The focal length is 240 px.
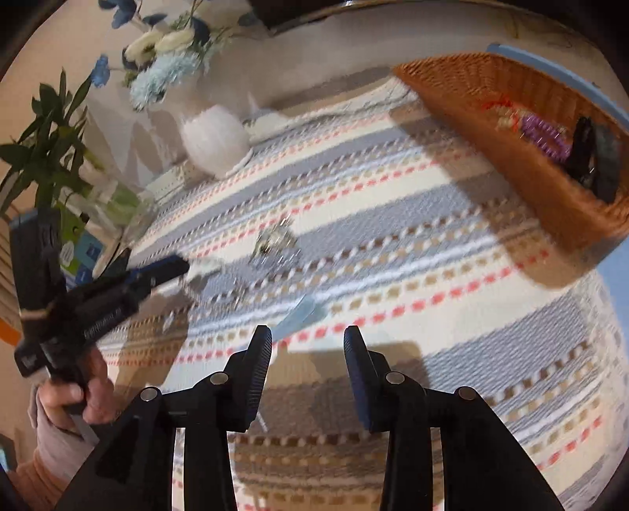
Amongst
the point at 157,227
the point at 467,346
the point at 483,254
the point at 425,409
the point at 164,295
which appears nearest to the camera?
the point at 425,409

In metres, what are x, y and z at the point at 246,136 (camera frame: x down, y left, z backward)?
(-0.203, 0.096, -0.324)

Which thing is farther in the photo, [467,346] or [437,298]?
[437,298]

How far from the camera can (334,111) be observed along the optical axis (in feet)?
1.02

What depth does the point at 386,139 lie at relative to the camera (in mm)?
232

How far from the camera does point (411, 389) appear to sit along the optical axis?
2.81 inches

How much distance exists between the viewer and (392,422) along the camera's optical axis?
0.203 ft

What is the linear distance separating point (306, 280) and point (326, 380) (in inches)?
2.93

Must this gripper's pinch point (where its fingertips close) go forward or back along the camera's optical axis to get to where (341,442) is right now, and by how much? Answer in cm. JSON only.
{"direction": "back", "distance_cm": 1.8}

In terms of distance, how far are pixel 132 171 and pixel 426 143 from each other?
586 mm

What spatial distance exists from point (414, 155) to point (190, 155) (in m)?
0.30

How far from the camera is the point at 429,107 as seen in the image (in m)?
0.20

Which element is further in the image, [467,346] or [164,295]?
[164,295]

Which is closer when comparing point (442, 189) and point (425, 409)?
point (425, 409)

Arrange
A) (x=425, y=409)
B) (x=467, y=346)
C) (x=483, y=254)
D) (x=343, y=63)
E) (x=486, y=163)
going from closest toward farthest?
1. (x=425, y=409)
2. (x=467, y=346)
3. (x=483, y=254)
4. (x=486, y=163)
5. (x=343, y=63)

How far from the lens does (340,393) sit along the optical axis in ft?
0.42

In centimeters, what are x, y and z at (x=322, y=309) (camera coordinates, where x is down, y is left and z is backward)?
(2.7, -0.9, -16.2)

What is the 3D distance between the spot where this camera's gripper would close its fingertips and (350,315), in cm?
3.4

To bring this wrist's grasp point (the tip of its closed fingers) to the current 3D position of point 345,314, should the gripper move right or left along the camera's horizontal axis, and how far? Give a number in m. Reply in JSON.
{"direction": "right", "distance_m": 0.022}

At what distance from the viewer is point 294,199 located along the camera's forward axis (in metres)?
0.24

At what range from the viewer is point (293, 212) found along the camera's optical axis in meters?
0.23

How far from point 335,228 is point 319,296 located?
0.196ft

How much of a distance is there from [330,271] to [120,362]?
1.016ft

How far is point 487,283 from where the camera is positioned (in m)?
0.12

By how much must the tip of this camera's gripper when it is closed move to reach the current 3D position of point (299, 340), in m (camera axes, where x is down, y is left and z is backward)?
(0.011, 0.008, -0.028)

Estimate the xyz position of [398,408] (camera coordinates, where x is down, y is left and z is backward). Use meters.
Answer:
(0.044, -0.028, -0.063)

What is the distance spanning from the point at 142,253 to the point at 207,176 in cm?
18.4
